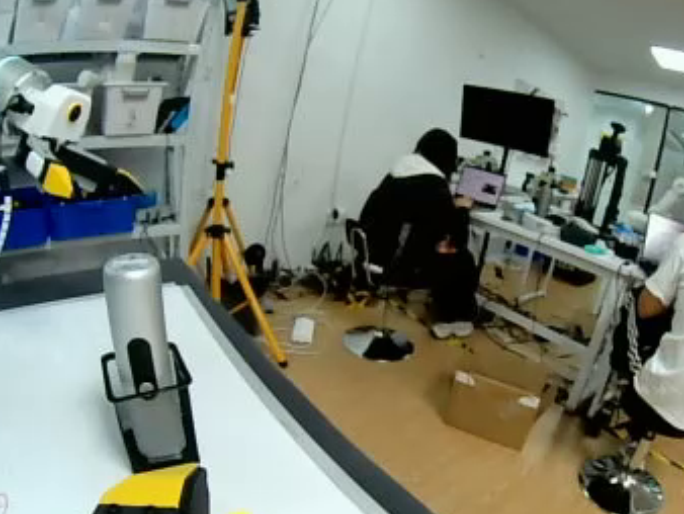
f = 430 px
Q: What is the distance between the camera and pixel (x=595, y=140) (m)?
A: It's about 4.986 meters away.
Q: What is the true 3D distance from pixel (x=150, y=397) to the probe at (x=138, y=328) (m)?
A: Around 0.056 meters, point to point.
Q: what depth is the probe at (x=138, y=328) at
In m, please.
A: Approximately 0.280 meters.
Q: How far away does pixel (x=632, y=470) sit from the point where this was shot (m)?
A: It's about 1.179 meters away.
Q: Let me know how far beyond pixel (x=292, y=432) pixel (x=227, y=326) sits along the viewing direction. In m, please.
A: Looks like 0.209 meters.
